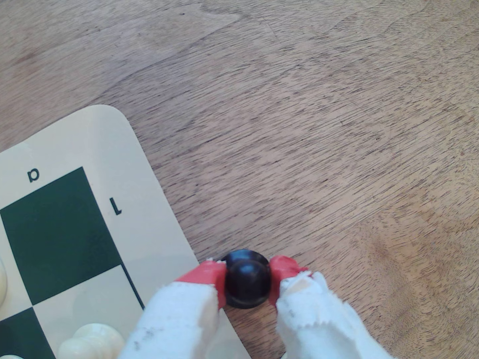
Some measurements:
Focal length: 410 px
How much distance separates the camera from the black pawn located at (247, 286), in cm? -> About 11.1 cm
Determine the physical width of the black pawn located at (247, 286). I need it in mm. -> About 13 mm
